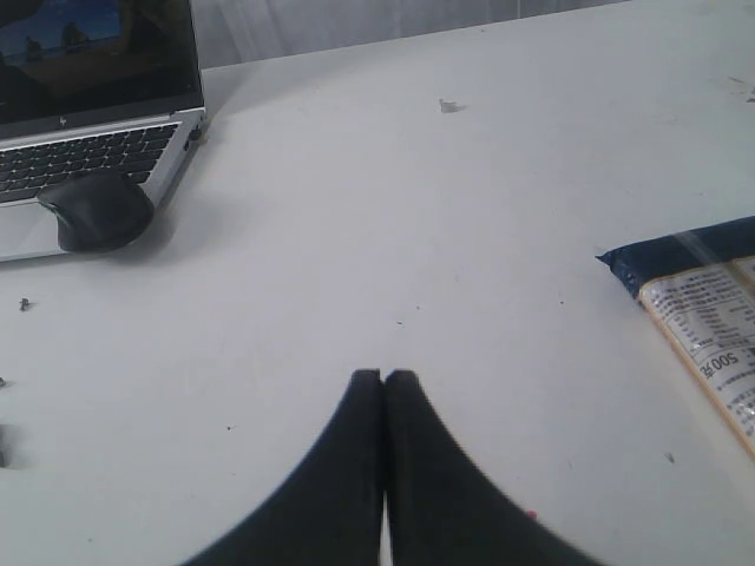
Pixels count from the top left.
Is the black mouse at x=96, y=211 positioned to the left or right of the gripper in this frame?
left
How far ahead of the fingertips, along the gripper's axis, is the long packet at x=696, y=307 (cm)? Roughly is fine.
15 cm
How far must the end effector move forward until its tips are level with the black mouse at x=96, y=211 (cm)? Roughly is fine.
29 cm
What direction, left or right, puts the gripper in line with the long packet at x=696, y=307?
right
